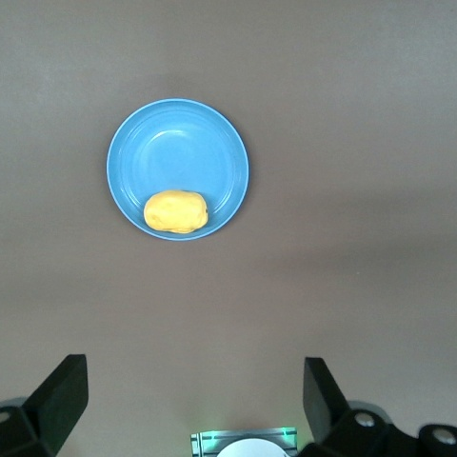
1. depth of the plate at (178, 143)
Roughly is fine. Write numbers in words.
Fifty-two centimetres.
2. Operator question: how far should I jog the arm left/right and up/down to center on the plate at (178, 143)? Roughly is fine. Write numbers in words.
Left five centimetres; up fourteen centimetres.
